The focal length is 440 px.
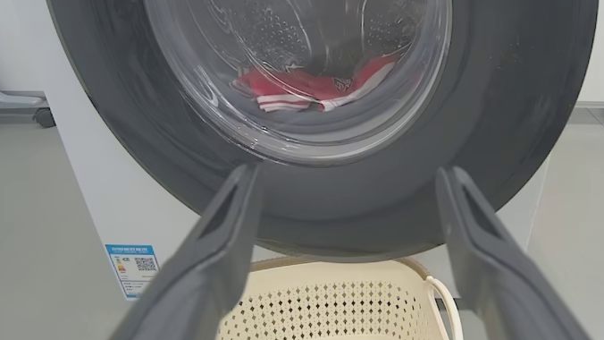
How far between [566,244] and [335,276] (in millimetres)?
466

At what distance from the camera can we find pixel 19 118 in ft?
4.327

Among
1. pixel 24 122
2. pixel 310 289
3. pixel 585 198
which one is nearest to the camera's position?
pixel 310 289

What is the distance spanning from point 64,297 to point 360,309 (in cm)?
47.5

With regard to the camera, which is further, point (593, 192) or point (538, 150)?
point (593, 192)

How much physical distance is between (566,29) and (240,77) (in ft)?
1.179

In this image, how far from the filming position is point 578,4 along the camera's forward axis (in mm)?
232

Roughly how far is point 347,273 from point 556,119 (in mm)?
365

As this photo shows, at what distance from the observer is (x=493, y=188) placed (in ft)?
1.062

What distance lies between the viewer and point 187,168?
19.68 inches

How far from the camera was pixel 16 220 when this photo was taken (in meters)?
0.927

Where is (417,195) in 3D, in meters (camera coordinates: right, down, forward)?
(0.096, 0.022, 0.358)

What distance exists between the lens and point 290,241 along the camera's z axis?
1.441ft

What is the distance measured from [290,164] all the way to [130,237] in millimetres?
297

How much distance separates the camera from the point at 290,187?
0.436 meters

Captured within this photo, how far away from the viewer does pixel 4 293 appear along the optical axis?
2.511 feet

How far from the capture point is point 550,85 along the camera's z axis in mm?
263

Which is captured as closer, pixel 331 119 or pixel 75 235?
pixel 331 119

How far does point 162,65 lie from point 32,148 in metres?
0.860

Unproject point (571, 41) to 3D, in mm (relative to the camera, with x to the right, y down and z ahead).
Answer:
(164, -78, 244)

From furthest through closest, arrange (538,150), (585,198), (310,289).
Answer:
(585,198)
(310,289)
(538,150)

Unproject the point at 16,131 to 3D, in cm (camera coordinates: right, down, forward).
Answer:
(-76.1, -10.6, 125.8)
